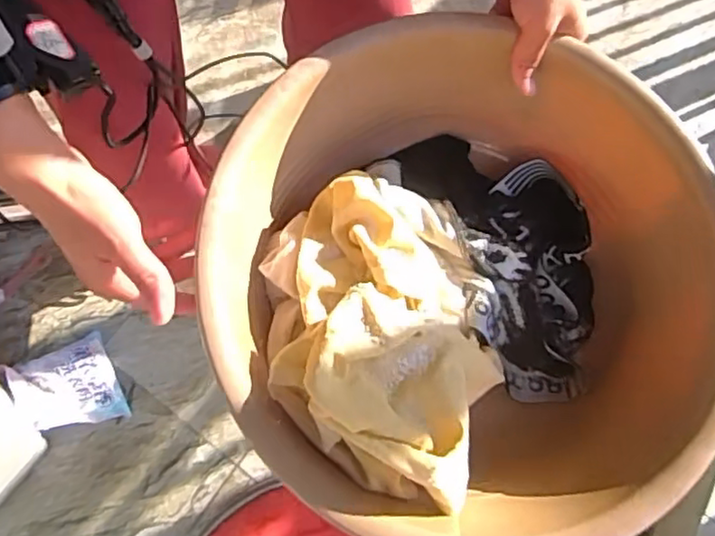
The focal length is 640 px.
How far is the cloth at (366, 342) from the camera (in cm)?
43.2
